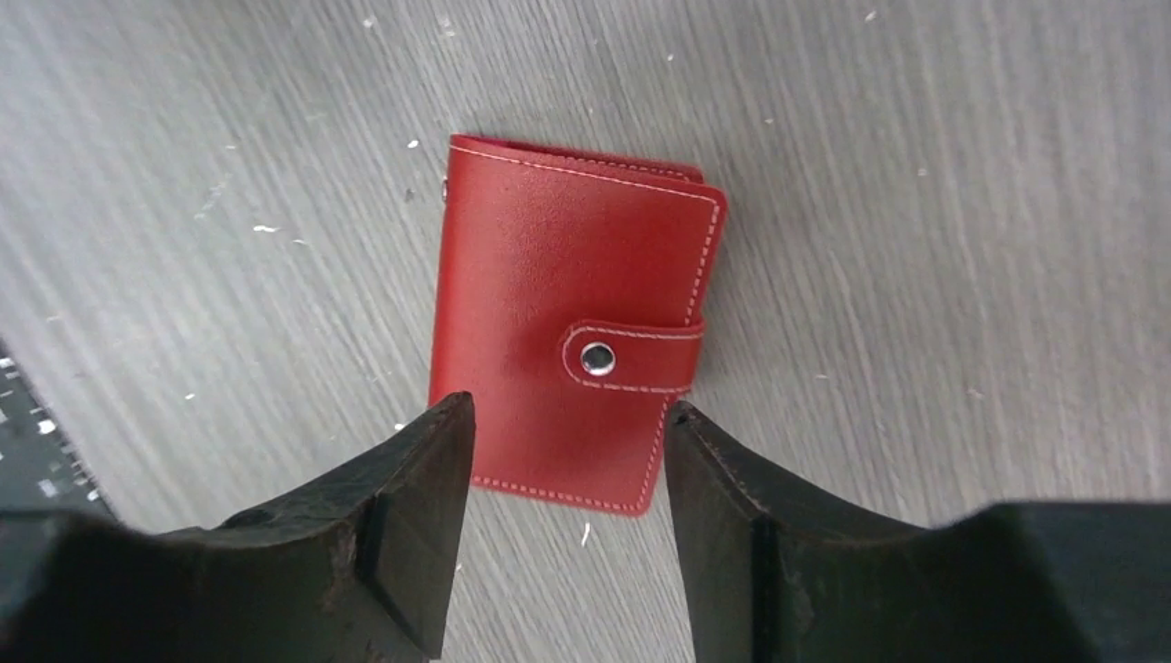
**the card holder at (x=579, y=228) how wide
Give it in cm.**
About 7.5 cm

